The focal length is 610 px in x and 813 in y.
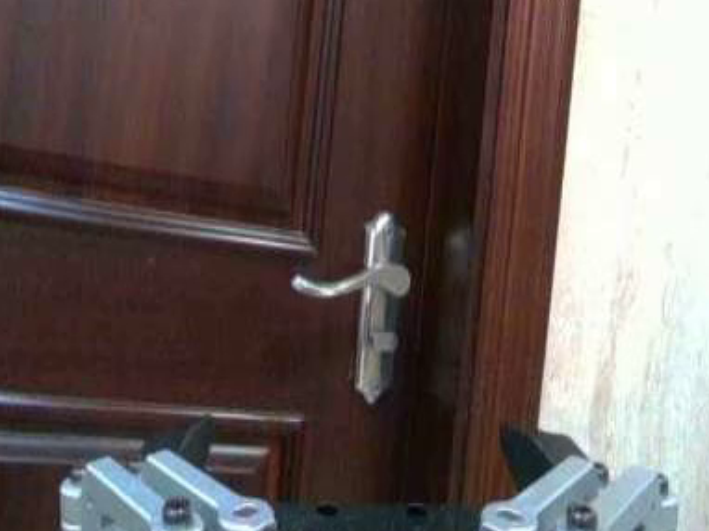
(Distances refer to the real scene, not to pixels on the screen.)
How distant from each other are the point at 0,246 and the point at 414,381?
390 mm

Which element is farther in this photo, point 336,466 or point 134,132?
point 336,466

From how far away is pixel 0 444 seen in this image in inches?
19.69

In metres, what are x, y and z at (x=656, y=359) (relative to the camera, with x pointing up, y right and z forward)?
(-0.068, 0.293, 0.597)

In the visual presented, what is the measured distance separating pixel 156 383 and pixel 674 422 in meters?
0.501

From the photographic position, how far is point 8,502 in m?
0.505

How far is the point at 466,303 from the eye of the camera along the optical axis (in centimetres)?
55.5

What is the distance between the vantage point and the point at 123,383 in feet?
1.728

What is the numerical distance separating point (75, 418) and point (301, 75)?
31.2cm

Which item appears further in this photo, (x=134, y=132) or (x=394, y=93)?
(x=394, y=93)

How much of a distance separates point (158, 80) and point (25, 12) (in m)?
0.118

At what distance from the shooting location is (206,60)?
1.775 feet

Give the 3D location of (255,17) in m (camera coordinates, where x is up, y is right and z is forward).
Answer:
(0.175, -0.094, 0.552)

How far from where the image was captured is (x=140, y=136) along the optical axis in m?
0.527

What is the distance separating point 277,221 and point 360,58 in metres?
0.147

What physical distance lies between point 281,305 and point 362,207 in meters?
0.109

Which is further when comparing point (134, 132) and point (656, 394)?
point (656, 394)

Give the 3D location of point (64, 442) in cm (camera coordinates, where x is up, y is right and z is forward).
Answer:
(-11.6, -25.4, 51.4)

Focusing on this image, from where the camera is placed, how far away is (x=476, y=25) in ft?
1.849

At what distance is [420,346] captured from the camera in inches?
23.67

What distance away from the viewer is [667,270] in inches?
23.41
